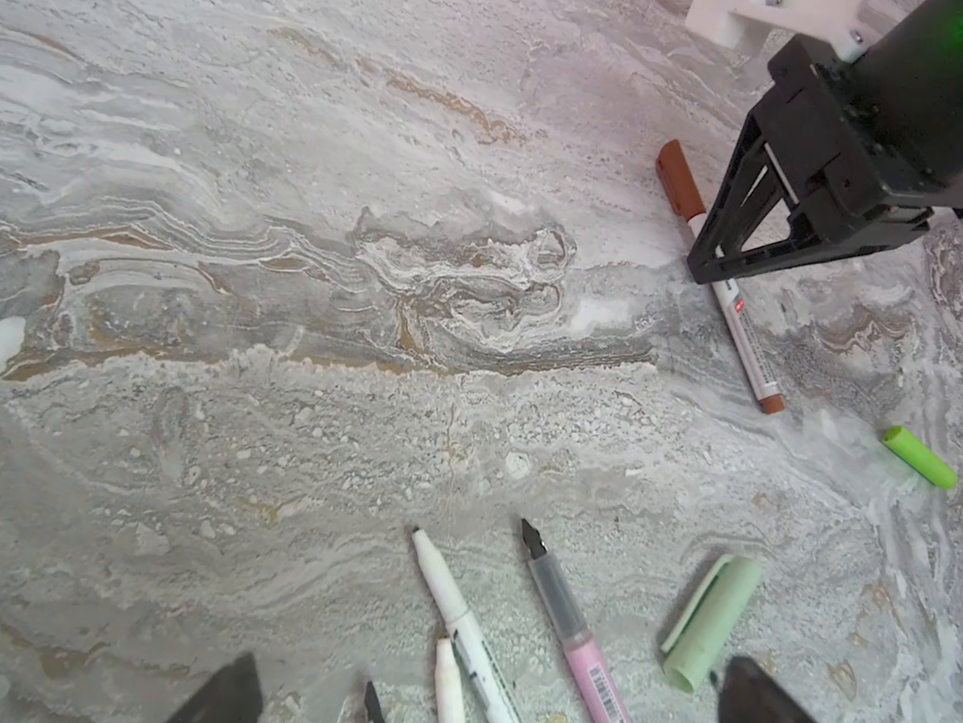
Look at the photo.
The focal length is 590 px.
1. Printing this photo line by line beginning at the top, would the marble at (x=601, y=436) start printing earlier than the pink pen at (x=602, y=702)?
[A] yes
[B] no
A
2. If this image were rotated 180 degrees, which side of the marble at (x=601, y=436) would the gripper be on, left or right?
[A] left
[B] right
B
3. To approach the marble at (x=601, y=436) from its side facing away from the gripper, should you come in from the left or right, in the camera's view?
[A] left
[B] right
B
